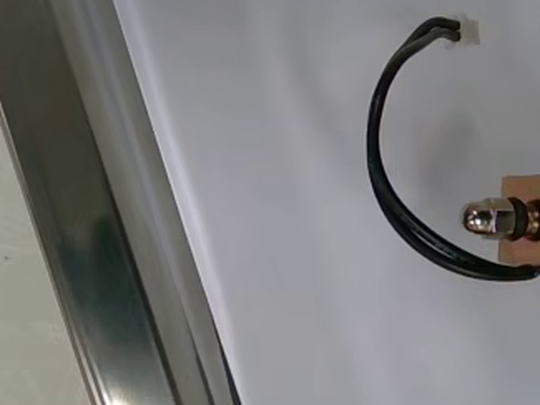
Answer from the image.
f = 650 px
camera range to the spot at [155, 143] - 13 cm
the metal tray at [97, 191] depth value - 10 cm
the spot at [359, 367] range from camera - 13 cm
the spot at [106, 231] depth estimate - 10 cm
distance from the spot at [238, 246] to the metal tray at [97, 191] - 4 cm
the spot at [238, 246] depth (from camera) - 13 cm
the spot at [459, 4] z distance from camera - 14 cm
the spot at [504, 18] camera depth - 15 cm
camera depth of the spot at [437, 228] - 14 cm
